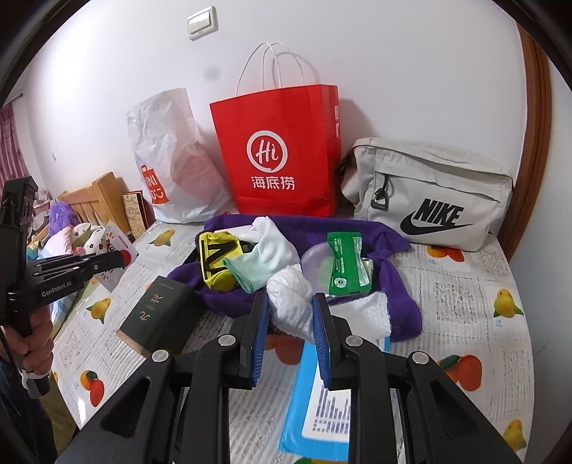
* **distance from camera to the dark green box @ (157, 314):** 23.9 cm
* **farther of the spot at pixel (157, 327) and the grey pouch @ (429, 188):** the grey pouch @ (429, 188)
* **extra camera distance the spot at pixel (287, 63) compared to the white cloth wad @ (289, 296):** 25.0 cm
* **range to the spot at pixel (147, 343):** 20.7 cm
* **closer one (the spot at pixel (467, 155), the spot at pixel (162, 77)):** the spot at pixel (467, 155)
